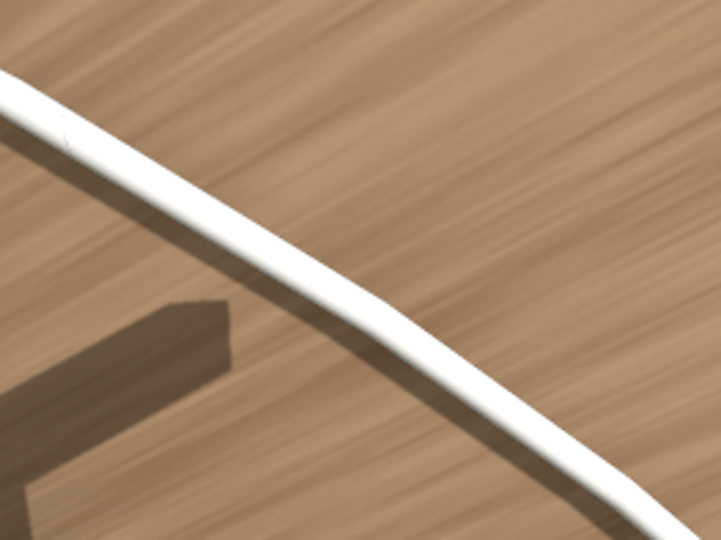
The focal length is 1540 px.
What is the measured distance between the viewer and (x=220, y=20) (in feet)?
0.564

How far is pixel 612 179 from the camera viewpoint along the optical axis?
0.611 ft

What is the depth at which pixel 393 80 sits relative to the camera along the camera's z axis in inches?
6.98

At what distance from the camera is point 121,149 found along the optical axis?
7.01 inches

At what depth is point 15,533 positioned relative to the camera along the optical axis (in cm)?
22.1

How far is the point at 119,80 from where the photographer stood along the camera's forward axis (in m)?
0.176

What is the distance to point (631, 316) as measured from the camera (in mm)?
199

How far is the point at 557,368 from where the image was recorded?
0.205 metres

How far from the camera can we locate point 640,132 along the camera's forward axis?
0.182 m
